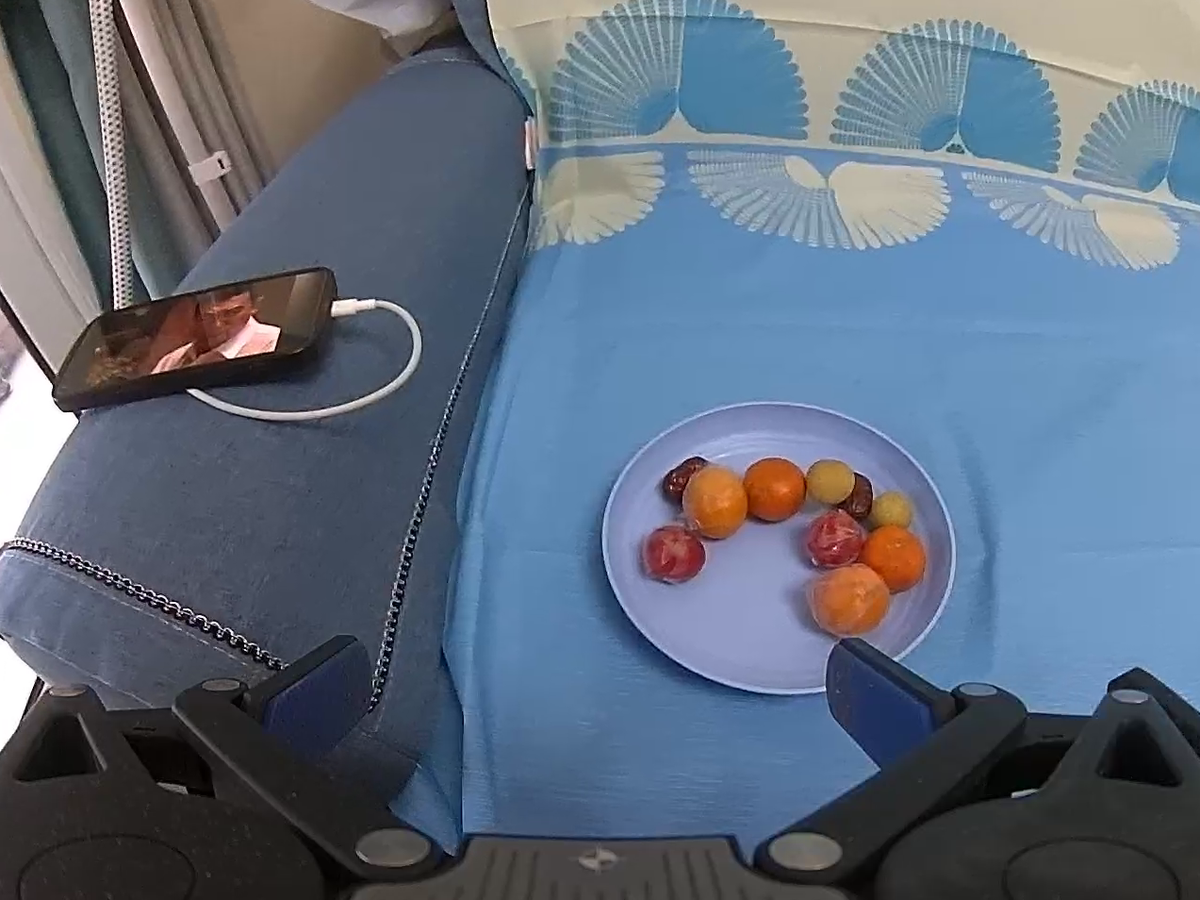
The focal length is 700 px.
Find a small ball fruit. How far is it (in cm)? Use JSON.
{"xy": [673, 552], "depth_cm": 37.2}
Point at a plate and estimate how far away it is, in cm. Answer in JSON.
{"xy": [742, 628], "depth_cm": 36.3}
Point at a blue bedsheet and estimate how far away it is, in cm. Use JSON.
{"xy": [1150, 450], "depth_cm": 40.1}
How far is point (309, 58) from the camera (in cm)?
81.7
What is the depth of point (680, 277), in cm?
58.5
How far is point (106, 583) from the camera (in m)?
0.231
